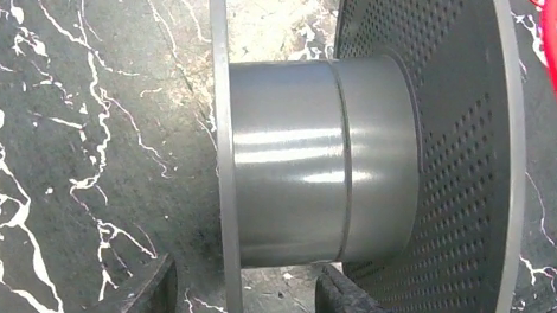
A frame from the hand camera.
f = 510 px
side shift to align with the grey spool at x=372, y=138: 38 millimeters to the right
gripper advance to level with the grey spool at x=372, y=138: 31 millimeters
